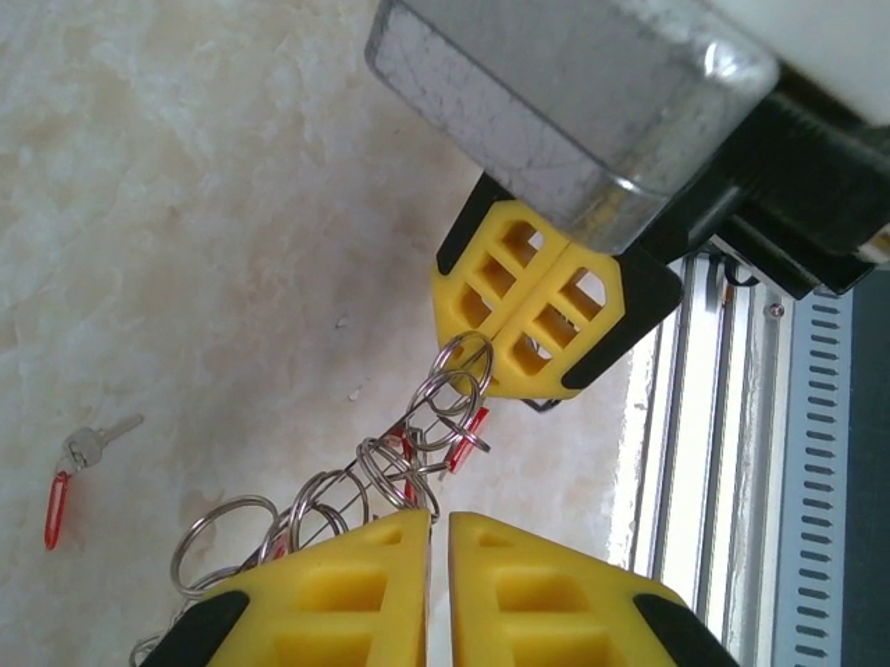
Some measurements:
Query: Which side of the image, left or right, is nearer to the key at (85, 445)?
Result: Left
Query: Trimming one side off the image so that the key at (85, 445) stays in, which side goes, the right or left?
Result: Right
